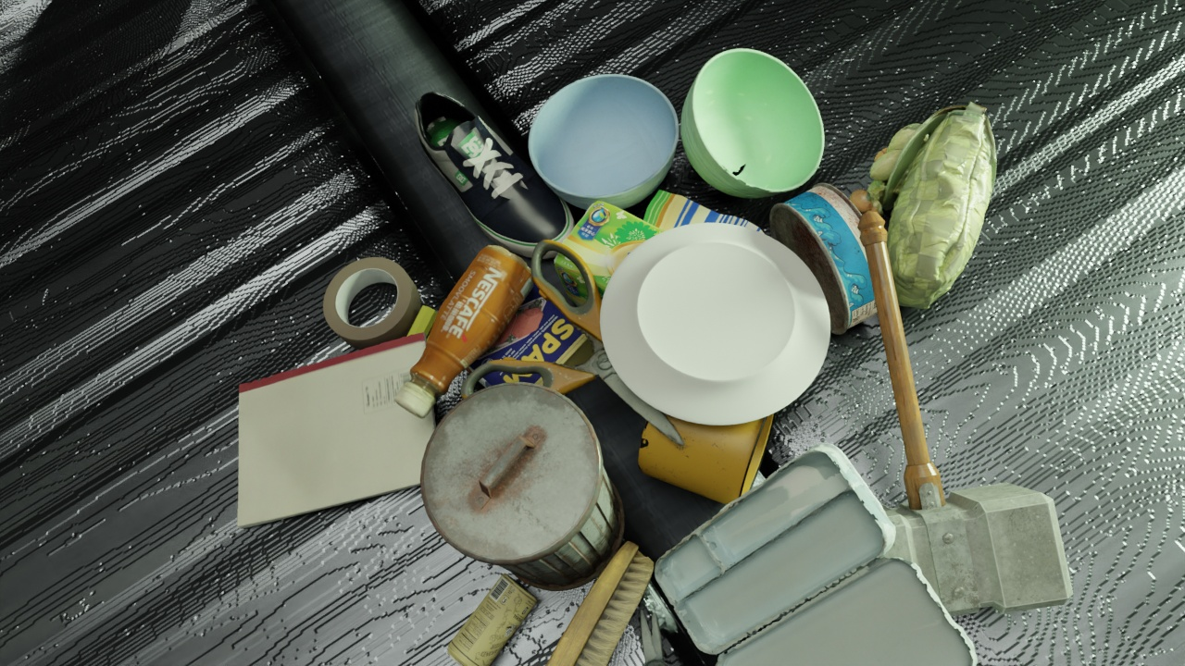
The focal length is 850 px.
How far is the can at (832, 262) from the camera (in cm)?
76.1
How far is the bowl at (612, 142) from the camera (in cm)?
87.5
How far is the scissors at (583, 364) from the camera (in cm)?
72.2
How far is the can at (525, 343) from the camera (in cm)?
81.1
